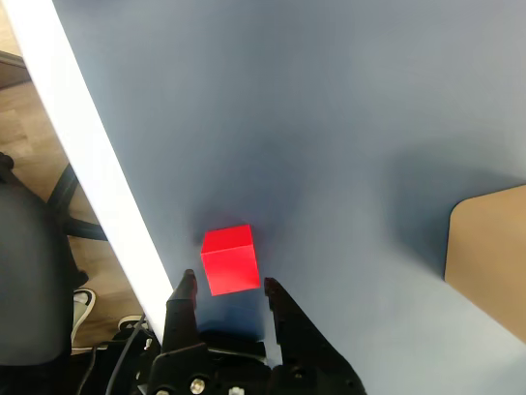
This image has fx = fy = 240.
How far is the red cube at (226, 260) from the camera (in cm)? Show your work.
Actual span ≈ 3.0 cm
Edges: (204, 265), (254, 256)
Span in pixels = √((254 − 204)² + (265 − 256)²) = 51 px
Depth = focal length × actual span ÷ span in pixels = 240 × 3.0 ÷ 51 = 14.1 cm
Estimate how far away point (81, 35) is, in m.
0.14
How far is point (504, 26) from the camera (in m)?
0.15
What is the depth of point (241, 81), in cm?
15.0
